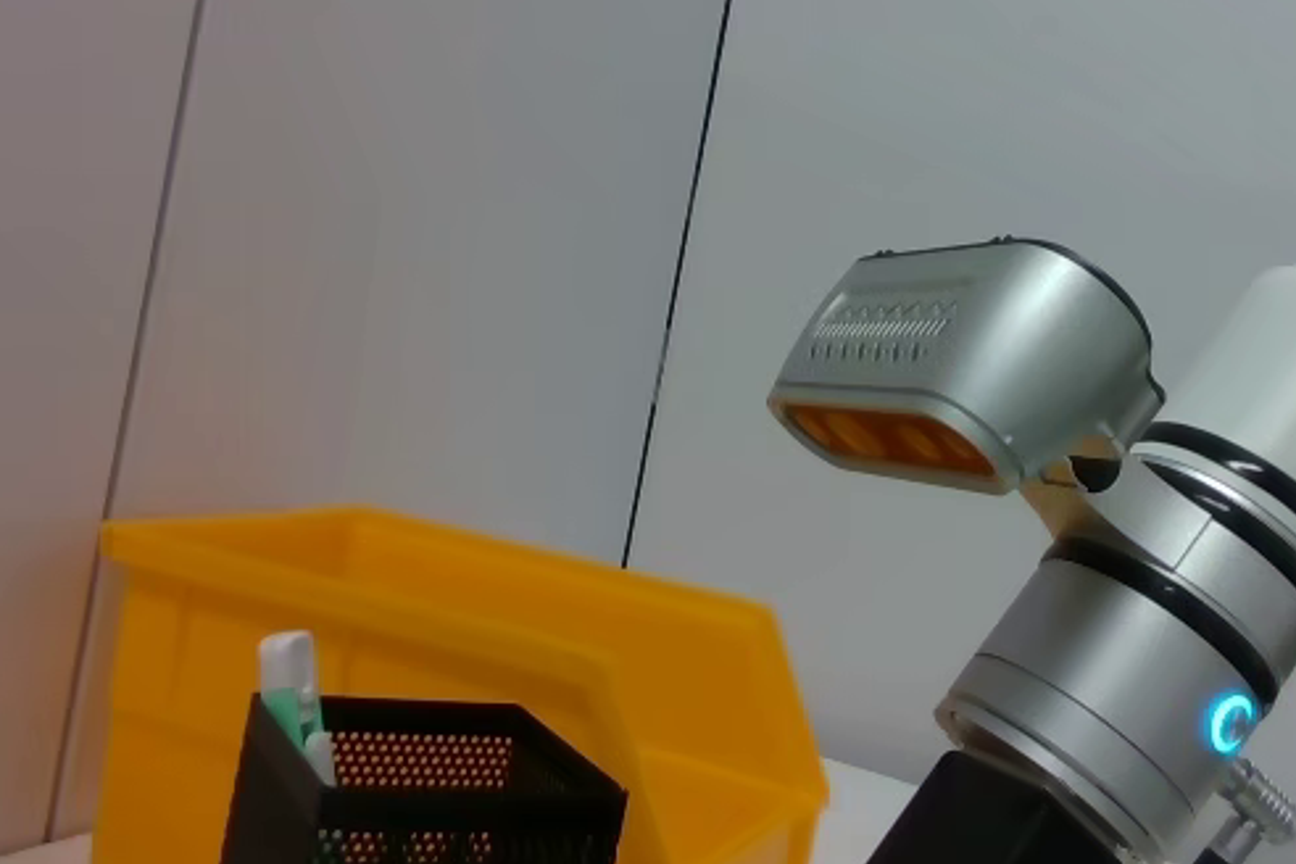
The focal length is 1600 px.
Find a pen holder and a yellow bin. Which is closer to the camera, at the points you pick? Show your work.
Pen holder: at (462, 836), depth ≈ 35.2 cm
Yellow bin: at (662, 678), depth ≈ 59.2 cm
Compare the depths: 35.2 < 59.2
Answer: pen holder
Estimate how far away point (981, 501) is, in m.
0.888
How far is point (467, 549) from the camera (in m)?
0.629
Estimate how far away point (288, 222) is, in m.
0.628
